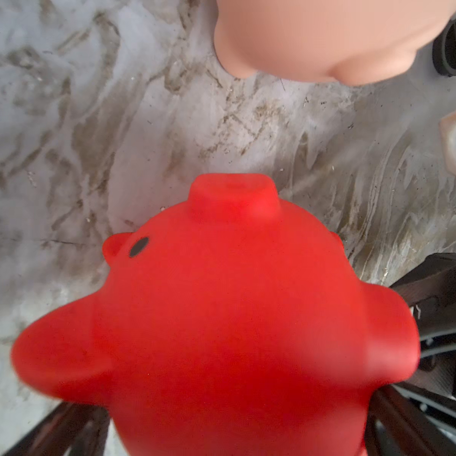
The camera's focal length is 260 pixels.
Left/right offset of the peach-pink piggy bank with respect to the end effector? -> Around 3.8 cm to the right.
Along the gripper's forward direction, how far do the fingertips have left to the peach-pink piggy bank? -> About 3.8 cm along the axis.
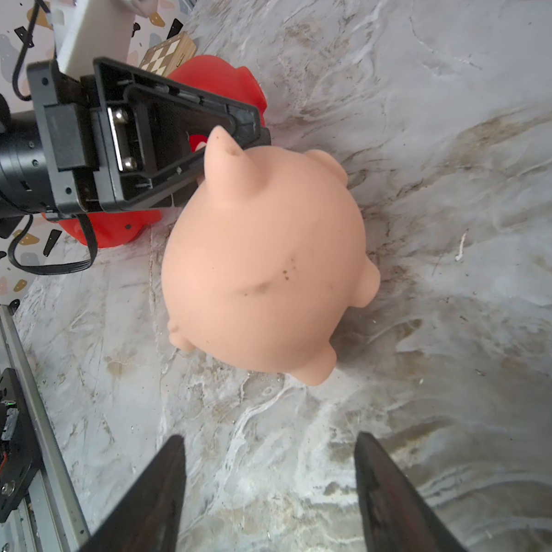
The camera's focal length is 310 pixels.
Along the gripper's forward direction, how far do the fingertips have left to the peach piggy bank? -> About 4.6 cm along the axis.
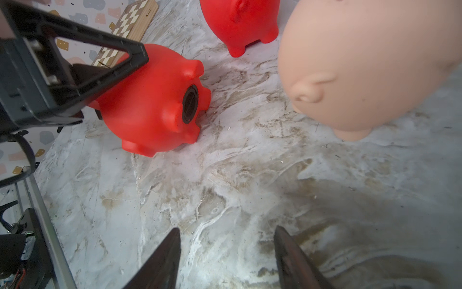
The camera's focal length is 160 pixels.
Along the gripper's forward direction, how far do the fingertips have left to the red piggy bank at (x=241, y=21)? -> About 16.4 cm along the axis.
